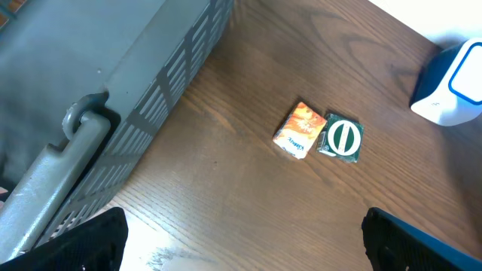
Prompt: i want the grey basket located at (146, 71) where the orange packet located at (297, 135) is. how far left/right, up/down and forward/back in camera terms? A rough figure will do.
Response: right 15 centimeters, then down 5 centimeters, then forward 19 centimeters

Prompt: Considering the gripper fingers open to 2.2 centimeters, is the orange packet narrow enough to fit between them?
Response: no

